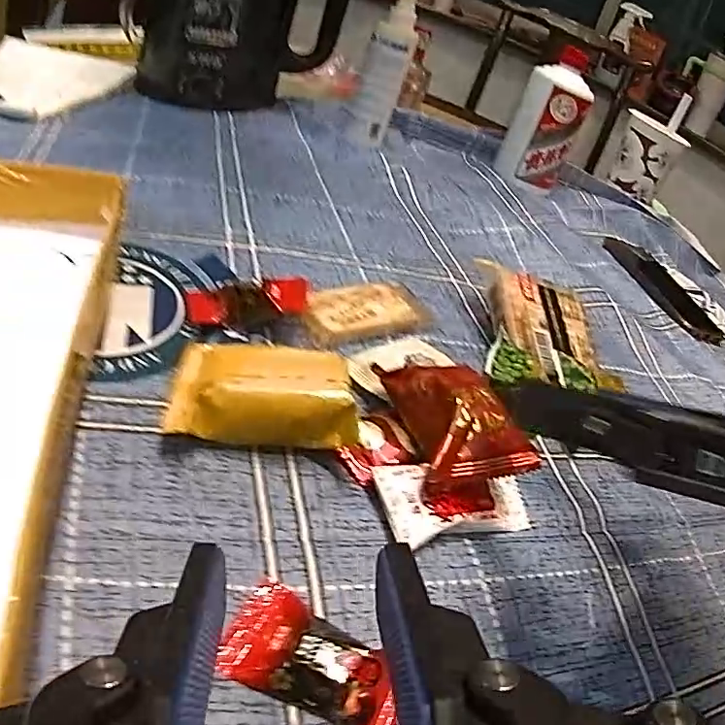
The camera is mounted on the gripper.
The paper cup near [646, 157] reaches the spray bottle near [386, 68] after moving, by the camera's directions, 347 mm left, 14 mm up and 98 mm back.
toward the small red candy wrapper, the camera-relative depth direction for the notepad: closer
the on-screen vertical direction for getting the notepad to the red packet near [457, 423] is down
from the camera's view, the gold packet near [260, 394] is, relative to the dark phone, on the left.
